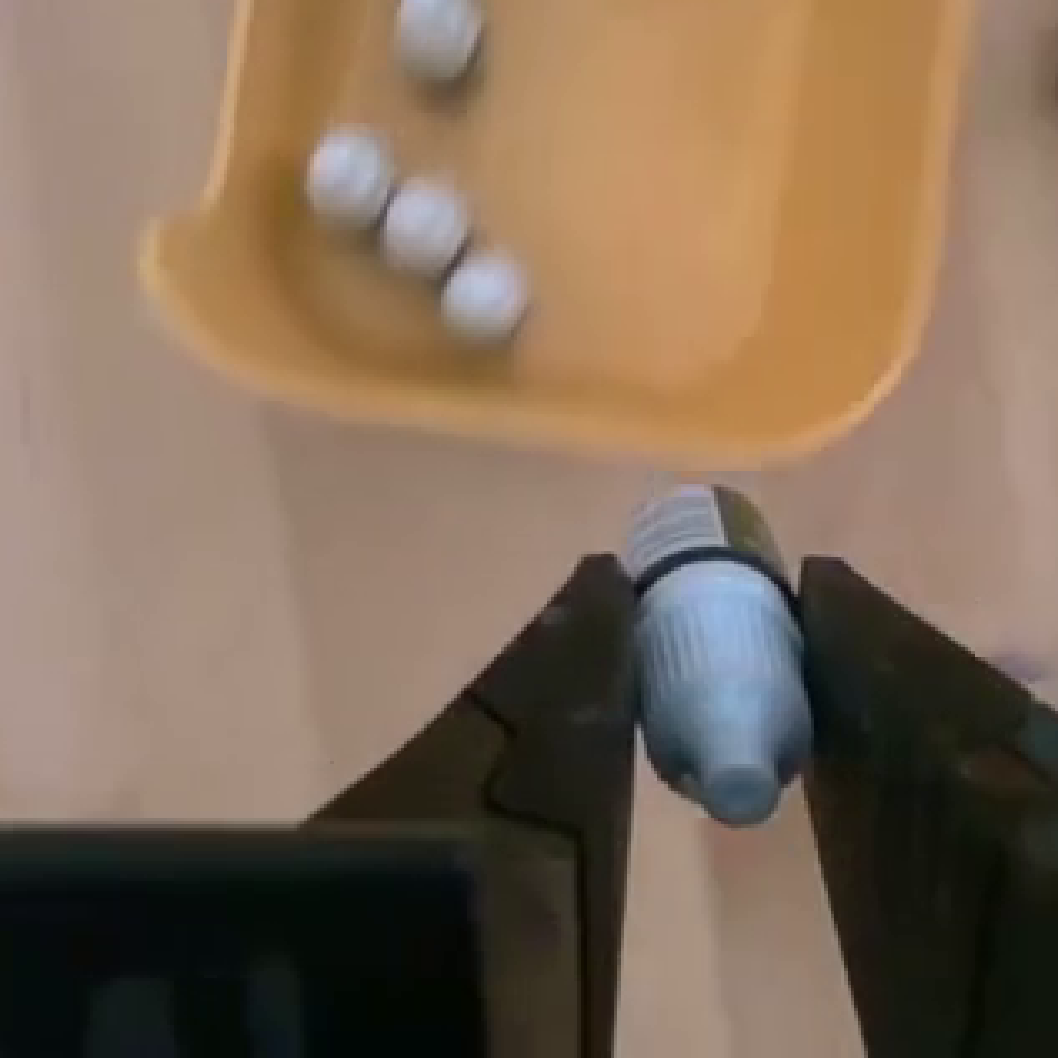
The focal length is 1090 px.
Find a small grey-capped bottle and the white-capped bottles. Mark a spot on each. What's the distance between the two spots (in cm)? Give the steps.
Small grey-capped bottle: pixel (709, 659), depth ~ 9.2 cm
White-capped bottles: pixel (422, 218), depth ~ 23.4 cm
Offset across the image ~ 8.2 cm
Depth offset = 23.4 - 9.2 = 14.2 cm
Distance = sqrt(offset across the image**2 + depth offset**2) = sqrt(8.2**2 + 14.2**2) = 16.4 cm
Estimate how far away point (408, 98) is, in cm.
27.1
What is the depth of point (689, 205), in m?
0.279
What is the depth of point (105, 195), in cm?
26.7
